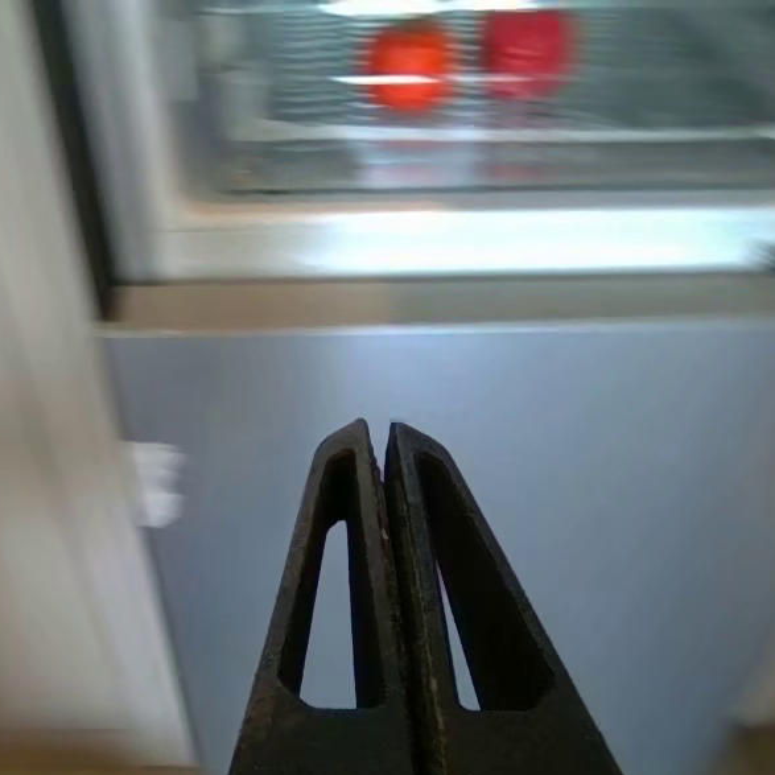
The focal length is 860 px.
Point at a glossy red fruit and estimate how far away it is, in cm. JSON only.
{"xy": [536, 50], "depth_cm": 60.8}
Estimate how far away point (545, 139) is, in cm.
63.4
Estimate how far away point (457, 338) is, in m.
0.605
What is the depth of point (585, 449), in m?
0.685
